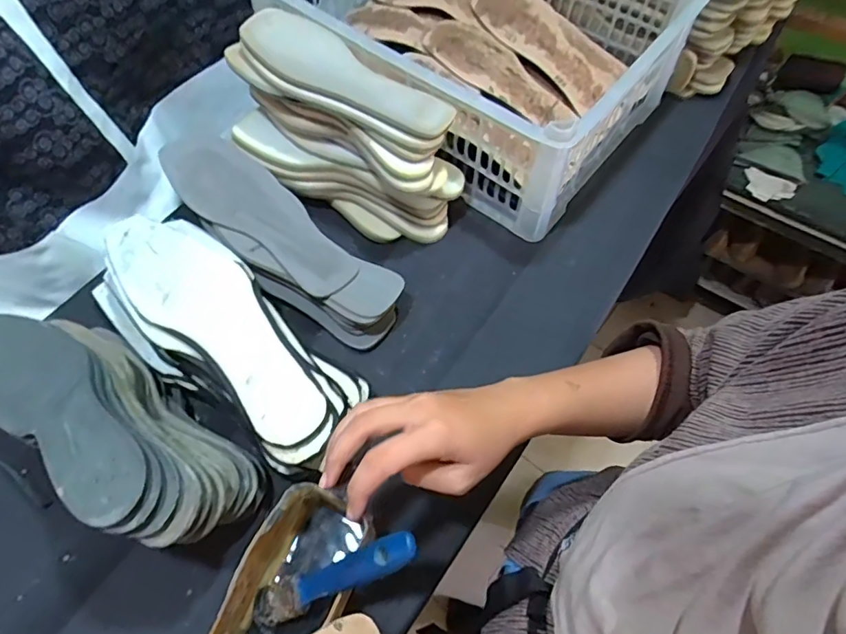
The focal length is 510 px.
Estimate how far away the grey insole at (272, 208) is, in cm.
52.3
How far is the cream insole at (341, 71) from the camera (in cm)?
49.5
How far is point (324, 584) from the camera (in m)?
0.34
